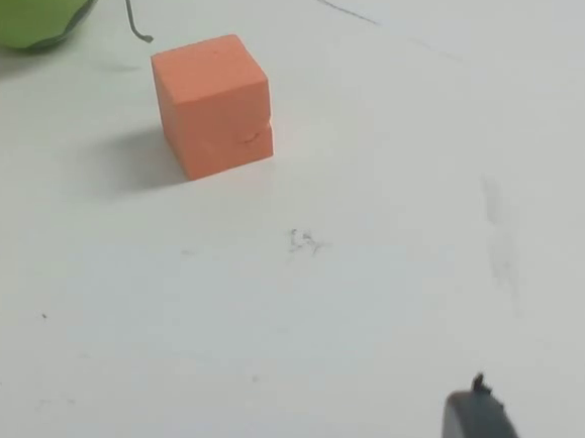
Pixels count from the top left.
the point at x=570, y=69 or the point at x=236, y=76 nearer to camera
point at x=236, y=76
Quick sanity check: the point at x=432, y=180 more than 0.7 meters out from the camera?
No
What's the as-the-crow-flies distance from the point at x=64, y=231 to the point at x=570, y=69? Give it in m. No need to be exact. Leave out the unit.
0.21
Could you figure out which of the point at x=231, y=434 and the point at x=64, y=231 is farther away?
point at x=64, y=231
